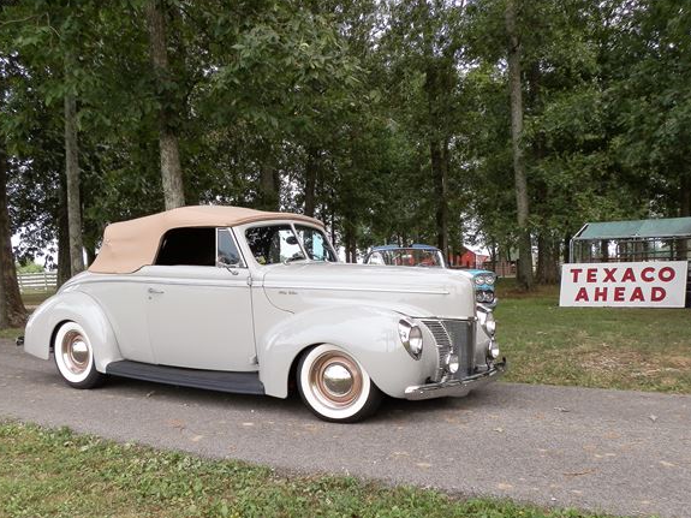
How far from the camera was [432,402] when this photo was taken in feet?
19.2

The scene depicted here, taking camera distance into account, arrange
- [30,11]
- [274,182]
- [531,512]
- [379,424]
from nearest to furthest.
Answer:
[531,512]
[379,424]
[30,11]
[274,182]

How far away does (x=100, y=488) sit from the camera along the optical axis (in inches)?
144

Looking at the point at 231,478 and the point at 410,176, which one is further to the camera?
the point at 410,176

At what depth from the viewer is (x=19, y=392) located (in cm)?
656

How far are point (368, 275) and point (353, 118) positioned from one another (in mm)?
9680

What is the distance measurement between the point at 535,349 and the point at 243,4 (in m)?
6.87

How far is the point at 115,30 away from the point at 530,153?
1563 centimetres

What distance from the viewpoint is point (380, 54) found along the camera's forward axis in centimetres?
2047

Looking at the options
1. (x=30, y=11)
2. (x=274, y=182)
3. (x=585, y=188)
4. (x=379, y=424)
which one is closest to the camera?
(x=379, y=424)

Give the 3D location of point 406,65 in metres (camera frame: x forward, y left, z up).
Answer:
(21.62, -2.26, 7.14)

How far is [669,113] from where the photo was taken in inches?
444

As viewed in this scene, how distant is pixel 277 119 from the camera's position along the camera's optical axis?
9083 mm

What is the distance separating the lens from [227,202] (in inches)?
759

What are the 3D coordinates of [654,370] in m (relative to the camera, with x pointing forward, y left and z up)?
(7.07, -3.75, -1.36)

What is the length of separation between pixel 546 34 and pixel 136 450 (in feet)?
63.6

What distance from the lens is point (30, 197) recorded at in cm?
2206

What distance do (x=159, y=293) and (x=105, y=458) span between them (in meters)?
2.30

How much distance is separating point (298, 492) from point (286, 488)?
9 centimetres

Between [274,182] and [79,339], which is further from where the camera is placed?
[274,182]

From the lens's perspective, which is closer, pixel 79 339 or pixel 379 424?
pixel 379 424

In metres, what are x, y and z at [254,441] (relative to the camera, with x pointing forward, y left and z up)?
(4.64, 0.72, -1.44)

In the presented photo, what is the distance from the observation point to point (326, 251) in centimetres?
697
